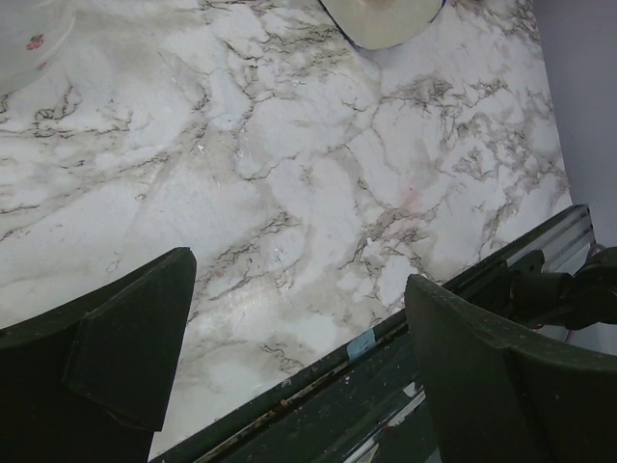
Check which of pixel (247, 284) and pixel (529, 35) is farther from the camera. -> pixel (529, 35)
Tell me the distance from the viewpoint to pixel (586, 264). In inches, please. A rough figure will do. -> 16
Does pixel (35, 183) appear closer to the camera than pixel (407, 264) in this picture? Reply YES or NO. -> YES
